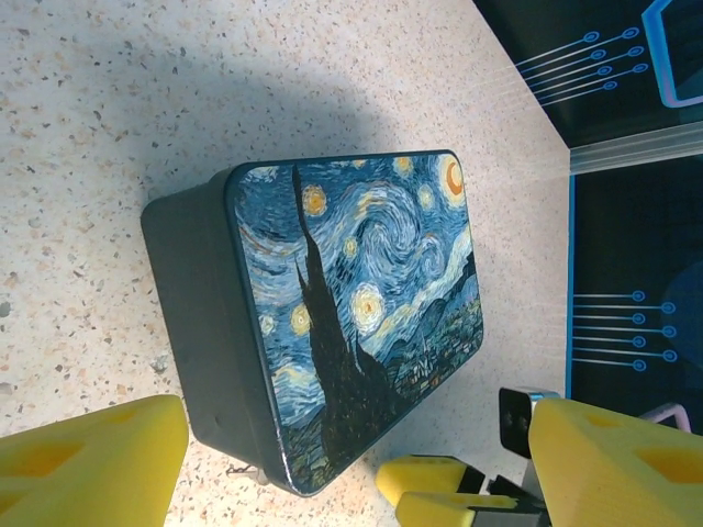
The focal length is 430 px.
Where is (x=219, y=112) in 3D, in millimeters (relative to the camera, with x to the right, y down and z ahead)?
(-70, -80, 226)

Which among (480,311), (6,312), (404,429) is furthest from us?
(404,429)

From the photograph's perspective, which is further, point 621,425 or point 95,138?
point 95,138

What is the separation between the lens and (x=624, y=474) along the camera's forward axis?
62 millimetres

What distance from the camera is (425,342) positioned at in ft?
0.749

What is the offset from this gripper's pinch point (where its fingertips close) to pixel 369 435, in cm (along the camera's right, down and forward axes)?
(0.7, 4.3, 9.7)

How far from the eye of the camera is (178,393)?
0.663 ft

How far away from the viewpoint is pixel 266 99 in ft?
0.820

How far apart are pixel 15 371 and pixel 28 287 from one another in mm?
31

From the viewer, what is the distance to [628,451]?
2.62 inches

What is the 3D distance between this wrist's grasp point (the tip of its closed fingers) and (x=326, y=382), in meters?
0.081

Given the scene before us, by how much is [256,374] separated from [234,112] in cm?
15.0

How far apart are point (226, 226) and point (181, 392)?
10.3 cm

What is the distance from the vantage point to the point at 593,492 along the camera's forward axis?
7.0cm

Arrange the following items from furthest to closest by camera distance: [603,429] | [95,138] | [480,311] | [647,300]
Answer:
[647,300] > [480,311] > [95,138] > [603,429]

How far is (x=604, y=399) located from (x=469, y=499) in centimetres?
59.5

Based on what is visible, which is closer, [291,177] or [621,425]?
[621,425]

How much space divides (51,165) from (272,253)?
98 millimetres

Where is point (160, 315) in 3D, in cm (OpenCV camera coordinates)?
(-8.9, 2.5, 19.8)

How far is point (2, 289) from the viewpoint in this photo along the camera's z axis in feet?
0.507

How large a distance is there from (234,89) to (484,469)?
42.5cm

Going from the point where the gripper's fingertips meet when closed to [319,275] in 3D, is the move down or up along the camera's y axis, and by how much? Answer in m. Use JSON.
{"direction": "up", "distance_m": 0.029}

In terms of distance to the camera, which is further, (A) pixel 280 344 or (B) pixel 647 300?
(B) pixel 647 300

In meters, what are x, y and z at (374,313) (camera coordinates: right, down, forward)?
(0.010, 0.023, 0.196)

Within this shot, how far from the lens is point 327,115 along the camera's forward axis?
28.9 centimetres

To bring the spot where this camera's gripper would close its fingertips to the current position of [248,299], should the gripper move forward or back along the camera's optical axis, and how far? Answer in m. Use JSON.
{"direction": "forward", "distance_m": 0.054}

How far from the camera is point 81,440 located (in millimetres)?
70
